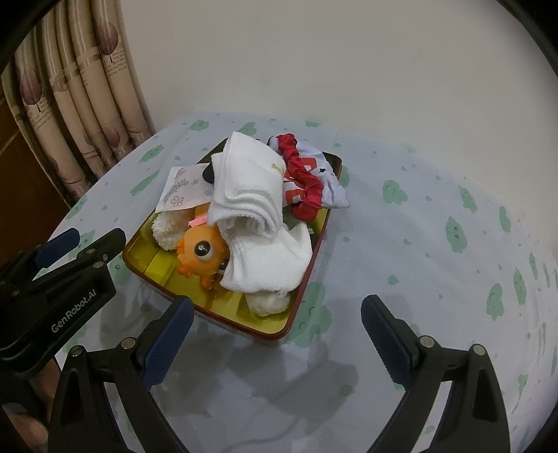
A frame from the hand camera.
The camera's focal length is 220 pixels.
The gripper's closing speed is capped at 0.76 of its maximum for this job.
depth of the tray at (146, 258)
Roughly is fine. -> 21 cm.
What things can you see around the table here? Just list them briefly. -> Tray of cloths and an orange toy, patterned tablecloth, curtain, black gripper
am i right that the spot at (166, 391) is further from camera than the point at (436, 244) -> No.
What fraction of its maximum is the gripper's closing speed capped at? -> 0.76 of maximum
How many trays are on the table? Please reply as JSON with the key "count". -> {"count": 1}
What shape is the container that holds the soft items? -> Rectangular with rounded corners
